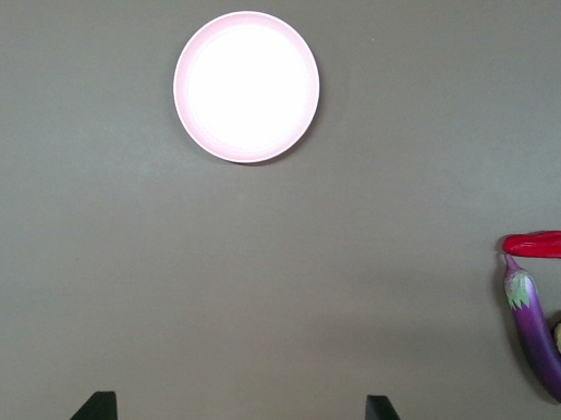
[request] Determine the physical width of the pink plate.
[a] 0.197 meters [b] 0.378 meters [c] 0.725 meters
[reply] a
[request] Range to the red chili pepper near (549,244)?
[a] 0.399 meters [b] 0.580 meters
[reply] b
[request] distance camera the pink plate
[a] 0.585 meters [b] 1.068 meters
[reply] a
